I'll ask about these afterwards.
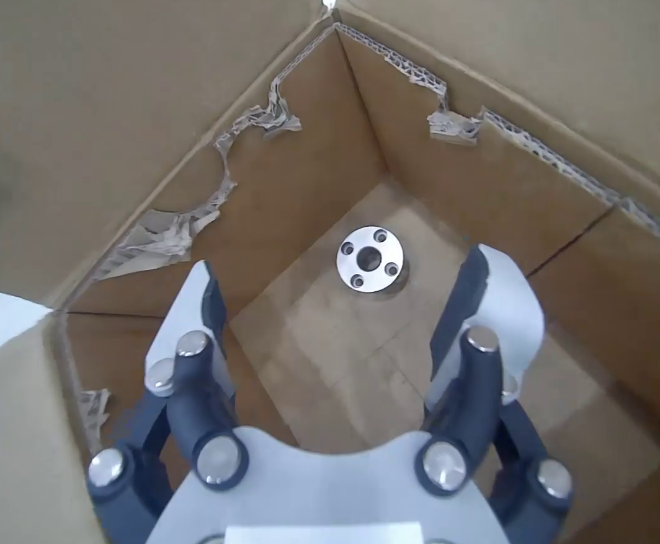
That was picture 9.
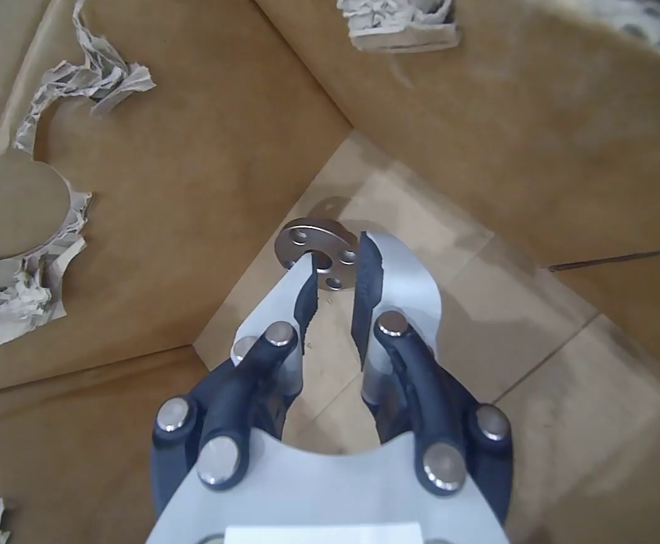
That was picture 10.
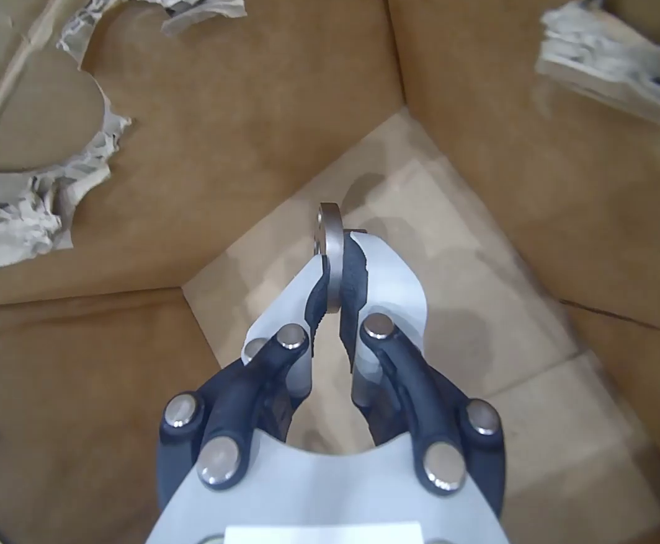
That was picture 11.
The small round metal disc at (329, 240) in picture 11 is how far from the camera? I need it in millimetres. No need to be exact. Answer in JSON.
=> {"estimate_mm": 124}
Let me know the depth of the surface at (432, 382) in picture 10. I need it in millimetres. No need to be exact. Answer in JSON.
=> {"estimate_mm": 73}
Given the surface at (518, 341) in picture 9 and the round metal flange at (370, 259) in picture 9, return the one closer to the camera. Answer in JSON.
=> {"estimate": "surface at (518, 341) in picture 9"}
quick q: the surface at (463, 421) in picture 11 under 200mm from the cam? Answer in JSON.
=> {"estimate": true}
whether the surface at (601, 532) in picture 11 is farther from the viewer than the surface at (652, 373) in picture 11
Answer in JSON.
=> {"estimate": true}
